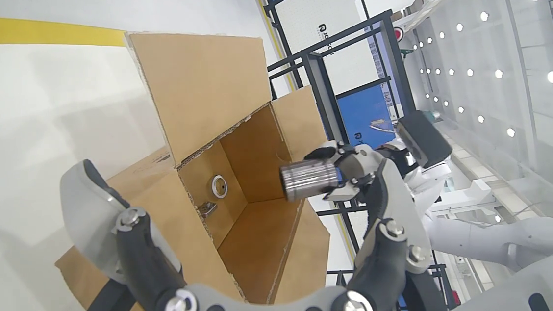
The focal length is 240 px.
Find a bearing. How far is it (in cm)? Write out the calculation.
Location: (305, 181)
Edge pixels: (282, 184), (339, 171)
Size in pixels = √((339 - 282)² + (184 - 171)²) = 58 px
Physical size ≈ 8.2 cm
Depth = focal length × physical size / size in pixels = 240 × 8.2 / 58 = 33.9 cm
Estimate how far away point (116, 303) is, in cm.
7.7
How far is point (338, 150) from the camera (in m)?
0.346
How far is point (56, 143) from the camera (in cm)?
27.7
